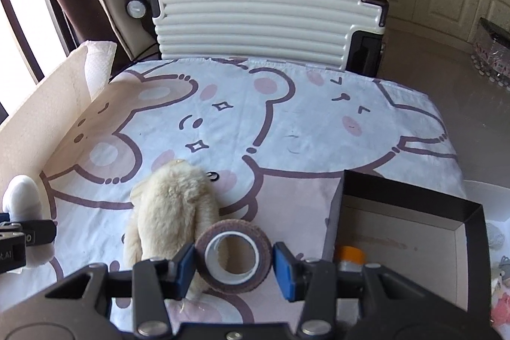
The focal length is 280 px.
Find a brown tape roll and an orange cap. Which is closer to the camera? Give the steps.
Brown tape roll: pixel (225, 282), depth ≈ 12.9 cm
Orange cap: pixel (344, 253), depth ≈ 26.3 cm
Compare the depths: 12.9 < 26.3
Closer to the camera: brown tape roll
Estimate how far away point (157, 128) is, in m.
0.46
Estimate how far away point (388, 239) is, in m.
0.31
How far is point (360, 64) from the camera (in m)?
0.51
